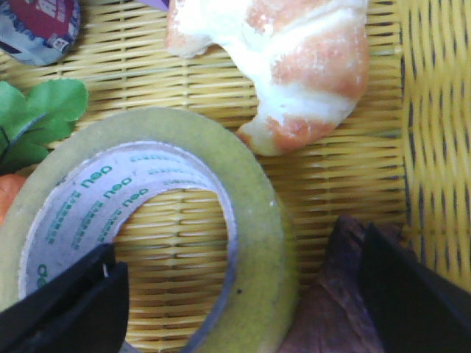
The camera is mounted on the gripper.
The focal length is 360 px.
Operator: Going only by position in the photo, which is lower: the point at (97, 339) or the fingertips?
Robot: The point at (97, 339)
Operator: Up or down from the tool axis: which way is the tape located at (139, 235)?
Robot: Down
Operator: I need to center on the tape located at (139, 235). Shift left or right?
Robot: Left
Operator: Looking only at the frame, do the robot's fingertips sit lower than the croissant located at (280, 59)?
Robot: Yes
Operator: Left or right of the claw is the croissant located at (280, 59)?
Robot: Right
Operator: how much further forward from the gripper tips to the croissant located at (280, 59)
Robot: ~2.4 in
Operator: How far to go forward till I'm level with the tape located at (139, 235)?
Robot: ~2.6 in
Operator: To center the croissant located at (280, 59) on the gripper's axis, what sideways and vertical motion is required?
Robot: Right: 0.6 in, then up: 2.4 in
